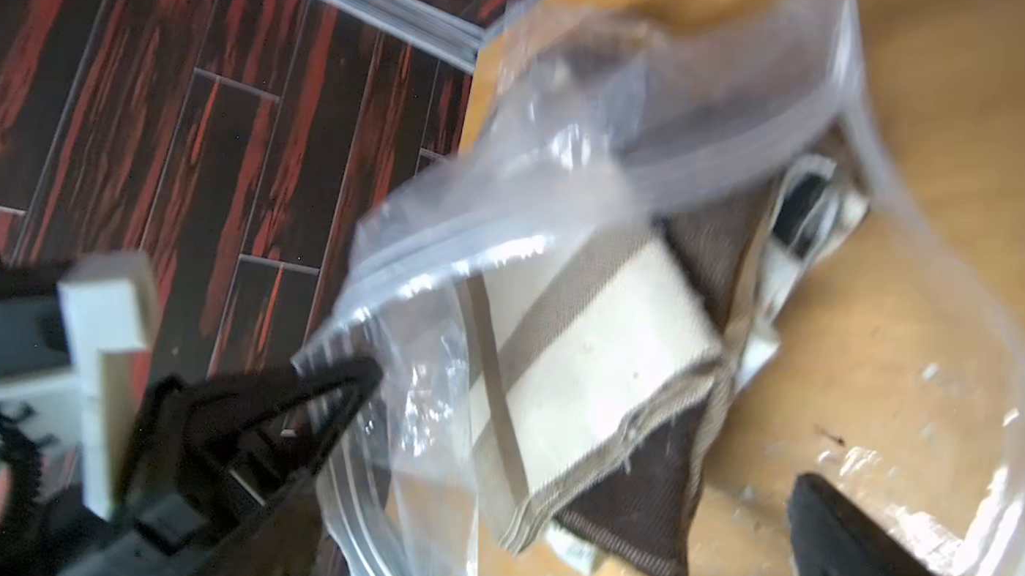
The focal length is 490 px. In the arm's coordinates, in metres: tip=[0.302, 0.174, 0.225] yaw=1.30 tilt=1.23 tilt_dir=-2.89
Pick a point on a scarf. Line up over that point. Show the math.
Scarf: pixel (589, 346)
Going straight down, the gripper lands at: (959, 512)
Gap right in the picture ~ -0.113 m
Gap up in the picture ~ 0.073 m
Picture right, in the arm's axes = (cos(yaw), sin(yaw)) = (cos(1.30), sin(1.30)) = (0.267, 0.964)
Picture up, in the arm's axes = (-sin(yaw), cos(yaw)) = (-0.964, 0.267)
Move = gap right * picture right + gap up * picture up = -0.113 * (0.267, 0.964) + 0.073 * (-0.964, 0.267) = (-0.101, -0.089) m
Goal = tip + move = (0.302, 0.174) + (-0.101, -0.089) = (0.201, 0.085) m
Distance to move = sqrt((-0.101)**2 + (-0.089)**2) = 0.135 m
Lined up already (within 0.02 m)? 0.135 >= 0.02, so no
